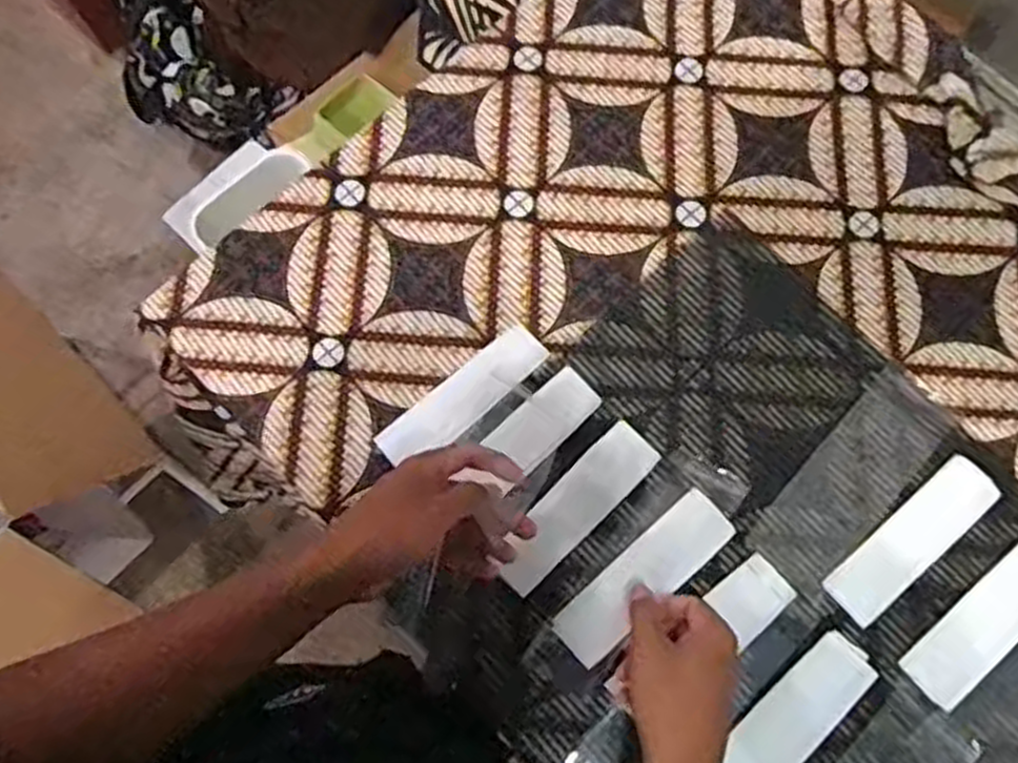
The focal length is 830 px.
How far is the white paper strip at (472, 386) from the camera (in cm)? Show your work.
Endpoints: (388, 461), (536, 339)
Real size ~ 15.8 cm
Size in pixels = sqrt((536 - 388)**2 + (461 - 339)**2) = 192 px
Distance from the camera = focal length * real size / size in pixels = 830 * 15.8 / 192 = 68.3 cm
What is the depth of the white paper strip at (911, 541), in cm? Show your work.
Endpoints: (841, 607), (982, 471)
Real size ~ 15.3 cm
Size in pixels = sqrt((982 - 841)**2 + (607 - 471)**2) = 196 px
Distance from the camera = focal length * real size / size in pixels = 830 * 15.3 / 196 = 64.8 cm
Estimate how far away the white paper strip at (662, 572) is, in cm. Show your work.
Endpoints: (567, 648), (717, 508)
Real size ~ 15.6 cm
Size in pixels = sqrt((717 - 567)**2 + (648 - 508)**2) = 205 px
Distance from the camera = focal length * real size / size in pixels = 830 * 15.6 / 205 = 63.2 cm
